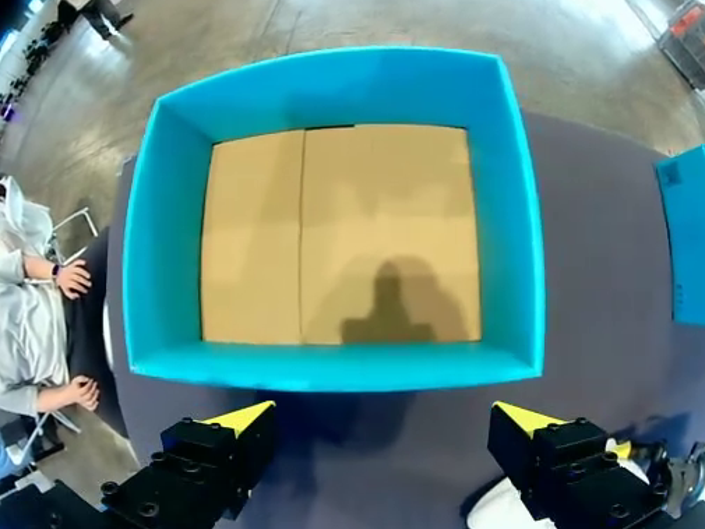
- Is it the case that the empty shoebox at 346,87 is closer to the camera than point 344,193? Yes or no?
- yes
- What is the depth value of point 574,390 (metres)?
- Maybe 0.297 metres.
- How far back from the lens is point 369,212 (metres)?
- Point 369,212 sits about 0.345 metres away.
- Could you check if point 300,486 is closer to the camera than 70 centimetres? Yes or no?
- yes
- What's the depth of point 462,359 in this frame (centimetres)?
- Roughly 23.6 centimetres from the viewpoint.
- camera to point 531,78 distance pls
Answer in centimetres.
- Approximately 114.3 centimetres.
